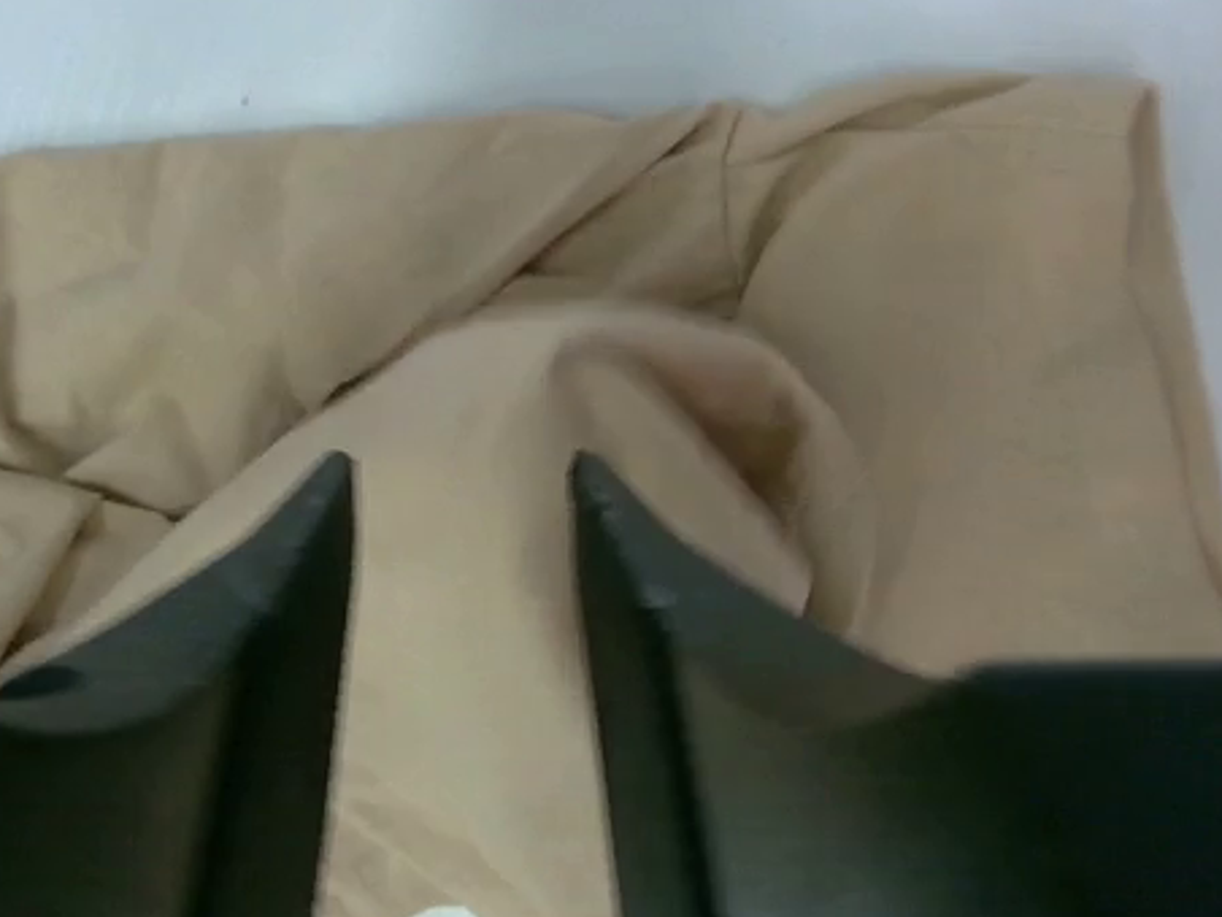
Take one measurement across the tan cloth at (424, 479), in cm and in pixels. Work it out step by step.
True size ≈ 22.6 cm
Edge pixels: (423, 126), (427, 905)
Size in pixels = √((427 − 423)² + (905 − 126)²) = 779 px
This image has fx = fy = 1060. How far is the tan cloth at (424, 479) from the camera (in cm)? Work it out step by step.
Distance = focal length × true size ÷ size in pixels = 1060 × 22.6 ÷ 779 = 30.8 cm
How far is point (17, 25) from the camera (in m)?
0.322
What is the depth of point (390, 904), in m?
0.313
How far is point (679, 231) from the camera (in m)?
0.280
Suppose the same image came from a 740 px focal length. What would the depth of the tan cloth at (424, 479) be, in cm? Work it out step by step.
Distance = focal length × true size ÷ size in pixels = 740 × 22.6 ÷ 779 = 21.5 cm
